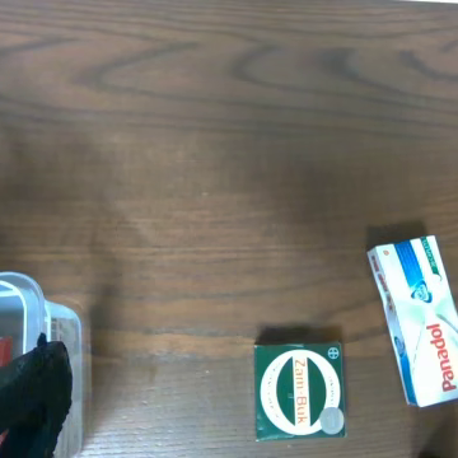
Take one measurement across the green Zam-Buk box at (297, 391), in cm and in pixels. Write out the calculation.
Real size: about 6.2 cm
Opposite edges: (256, 393), (344, 390)
Size in the image = sqrt((344 - 256)^2 + (393 - 390)^2) = 88 px
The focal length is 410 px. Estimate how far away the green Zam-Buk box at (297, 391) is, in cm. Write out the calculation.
Depth = focal length * real size / size in the image = 410 * 6.2 / 88 = 28.9 cm
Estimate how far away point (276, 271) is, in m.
0.334
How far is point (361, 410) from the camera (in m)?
0.311
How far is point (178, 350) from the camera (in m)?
0.311
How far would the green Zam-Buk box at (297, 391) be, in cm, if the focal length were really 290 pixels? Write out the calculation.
Depth = focal length * real size / size in the image = 290 * 6.2 / 88 = 20.4 cm
